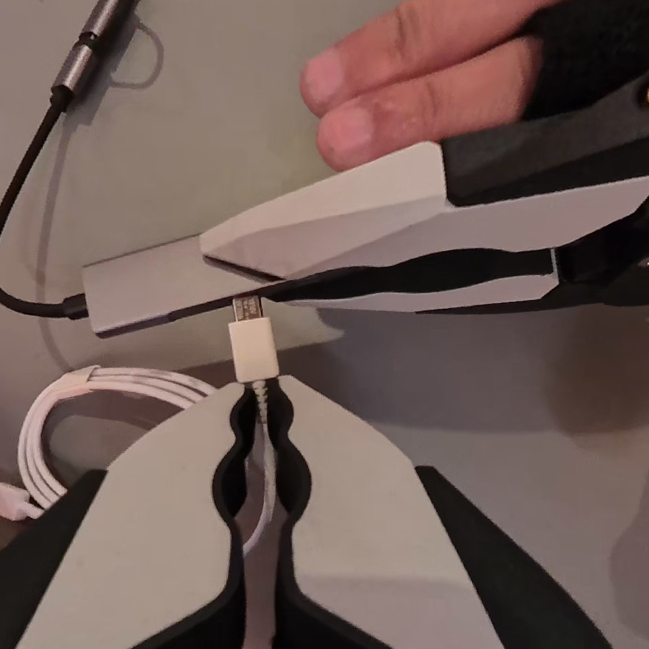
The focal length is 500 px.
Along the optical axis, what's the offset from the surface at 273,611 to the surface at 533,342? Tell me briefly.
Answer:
Around 3.1 cm, I think.
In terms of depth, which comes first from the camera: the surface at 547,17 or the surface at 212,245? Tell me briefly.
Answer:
The surface at 547,17 is in front.
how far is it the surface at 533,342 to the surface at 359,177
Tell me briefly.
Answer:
approx 12.5 cm
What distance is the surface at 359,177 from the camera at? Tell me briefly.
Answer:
Maybe 12.1 cm.
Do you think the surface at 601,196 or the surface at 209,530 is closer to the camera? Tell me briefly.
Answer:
It's the surface at 209,530.
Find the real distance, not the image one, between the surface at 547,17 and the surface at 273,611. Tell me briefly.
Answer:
roughly 19.4 cm
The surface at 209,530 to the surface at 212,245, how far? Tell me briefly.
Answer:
About 8.3 cm, straight-line.
